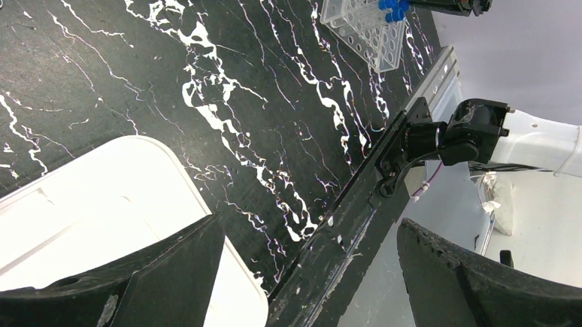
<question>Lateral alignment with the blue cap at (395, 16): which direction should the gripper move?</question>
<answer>right</answer>
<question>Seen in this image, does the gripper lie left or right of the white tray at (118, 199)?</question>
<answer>right</answer>
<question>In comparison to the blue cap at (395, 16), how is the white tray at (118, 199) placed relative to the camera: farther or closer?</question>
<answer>closer</answer>
